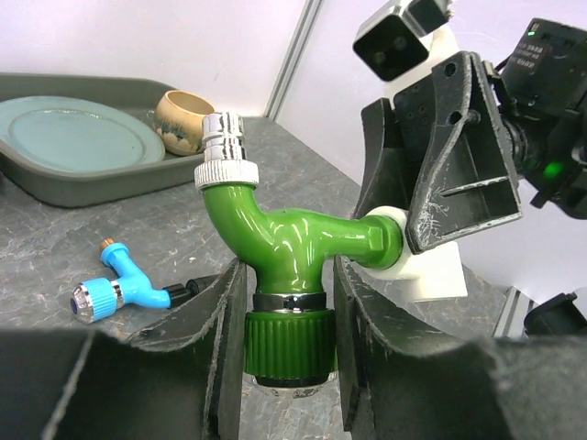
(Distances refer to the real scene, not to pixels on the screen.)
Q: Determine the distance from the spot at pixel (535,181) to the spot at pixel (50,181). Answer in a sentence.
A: The actual distance between the spot at pixel (535,181) and the spot at pixel (50,181) is close to 47.6 cm.
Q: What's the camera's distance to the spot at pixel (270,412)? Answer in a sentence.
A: From the viewpoint of this photo, the spot at pixel (270,412) is 33.7 cm away.
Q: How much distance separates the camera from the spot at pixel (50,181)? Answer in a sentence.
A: The spot at pixel (50,181) is at a depth of 39.1 cm.
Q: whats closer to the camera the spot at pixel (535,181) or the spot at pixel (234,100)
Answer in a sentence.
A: Of the spot at pixel (535,181) and the spot at pixel (234,100), the shallower in depth is the spot at pixel (535,181).
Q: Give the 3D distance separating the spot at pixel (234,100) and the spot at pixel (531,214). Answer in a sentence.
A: The distance of the spot at pixel (234,100) from the spot at pixel (531,214) is about 69.7 cm.
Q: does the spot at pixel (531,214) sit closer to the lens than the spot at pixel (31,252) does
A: no
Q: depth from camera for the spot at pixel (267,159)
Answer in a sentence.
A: Along the camera's viewing axis, the spot at pixel (267,159) is 75.8 cm out.
